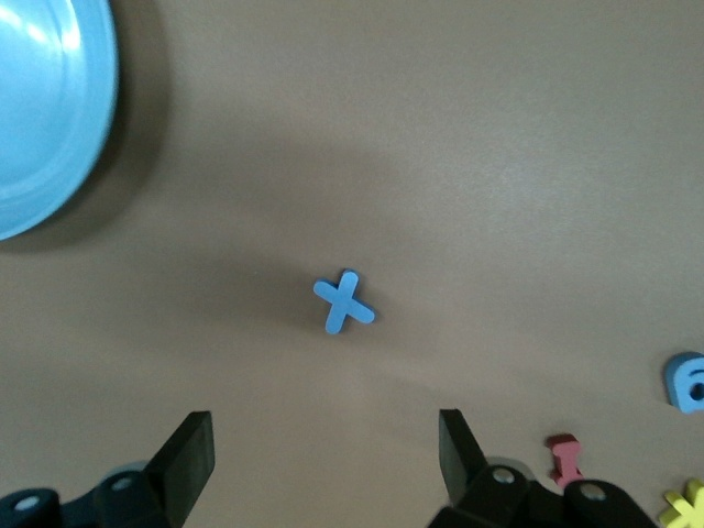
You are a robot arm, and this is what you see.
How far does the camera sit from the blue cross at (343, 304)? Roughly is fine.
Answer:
10 in
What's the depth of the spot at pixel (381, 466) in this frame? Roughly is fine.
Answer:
11 in
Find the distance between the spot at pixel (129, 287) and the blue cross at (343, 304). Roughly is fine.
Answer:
5 in
